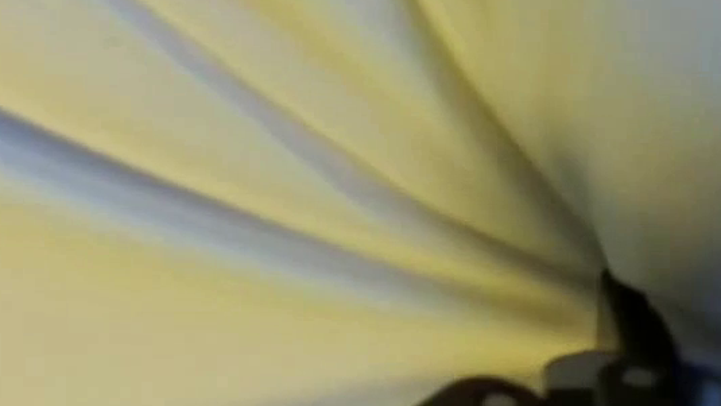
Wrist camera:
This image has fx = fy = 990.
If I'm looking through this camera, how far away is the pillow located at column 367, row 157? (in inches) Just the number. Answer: 6.7
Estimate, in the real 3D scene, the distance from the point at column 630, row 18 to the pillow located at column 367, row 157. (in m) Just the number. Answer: 0.051
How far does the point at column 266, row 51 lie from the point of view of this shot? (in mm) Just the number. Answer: 173
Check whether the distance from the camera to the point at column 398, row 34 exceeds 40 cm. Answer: Nope
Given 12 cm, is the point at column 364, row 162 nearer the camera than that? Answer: Nope
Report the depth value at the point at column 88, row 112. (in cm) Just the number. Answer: 18.9
